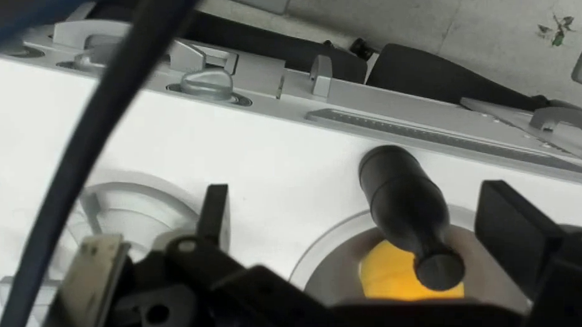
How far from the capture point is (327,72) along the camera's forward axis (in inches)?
15.00

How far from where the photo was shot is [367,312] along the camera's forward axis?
0.091 meters

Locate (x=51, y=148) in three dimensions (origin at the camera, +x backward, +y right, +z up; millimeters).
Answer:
(-263, -140, 9)

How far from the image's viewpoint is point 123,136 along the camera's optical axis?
0.264 m

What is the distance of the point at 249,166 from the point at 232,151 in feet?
0.042

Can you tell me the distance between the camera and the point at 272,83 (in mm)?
394

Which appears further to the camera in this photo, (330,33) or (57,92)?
(330,33)

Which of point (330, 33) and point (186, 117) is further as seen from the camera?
point (330, 33)

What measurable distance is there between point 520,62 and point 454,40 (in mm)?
166

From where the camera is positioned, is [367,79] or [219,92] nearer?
[219,92]

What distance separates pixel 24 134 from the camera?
26.1cm

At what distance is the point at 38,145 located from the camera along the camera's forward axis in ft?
0.861

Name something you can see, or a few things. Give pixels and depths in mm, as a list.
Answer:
- sponge [384, 274]: 291 mm

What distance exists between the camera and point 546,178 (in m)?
0.264

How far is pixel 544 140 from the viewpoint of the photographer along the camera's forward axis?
40.9 cm

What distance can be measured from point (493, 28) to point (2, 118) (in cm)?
109.1

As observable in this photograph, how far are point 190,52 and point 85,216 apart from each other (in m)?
0.152

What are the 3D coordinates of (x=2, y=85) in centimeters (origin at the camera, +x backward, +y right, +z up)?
(-25.2, -16.2, 4.4)
